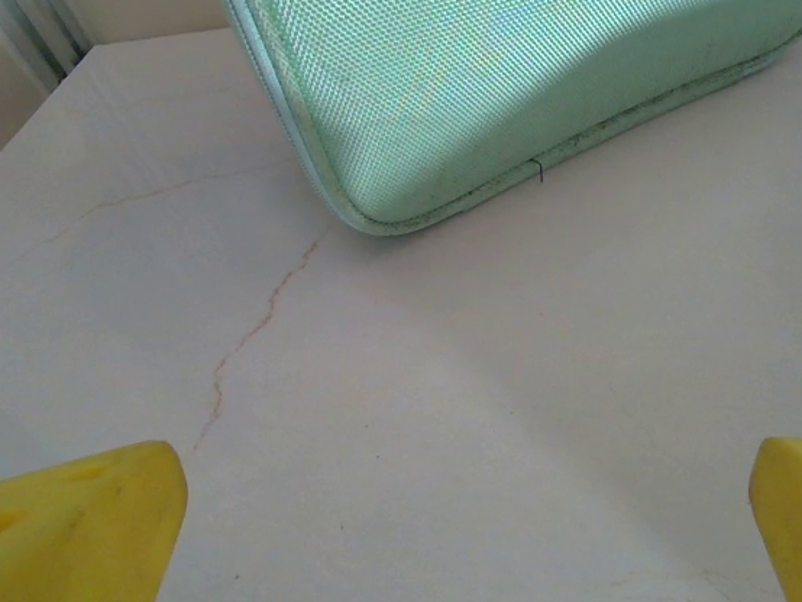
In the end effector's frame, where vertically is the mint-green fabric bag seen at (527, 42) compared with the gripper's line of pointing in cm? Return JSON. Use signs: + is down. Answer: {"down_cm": -5.5}
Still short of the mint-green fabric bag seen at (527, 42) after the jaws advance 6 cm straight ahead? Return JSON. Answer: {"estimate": true}
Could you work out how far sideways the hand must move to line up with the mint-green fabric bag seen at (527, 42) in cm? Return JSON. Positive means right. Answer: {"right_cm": 2.1}
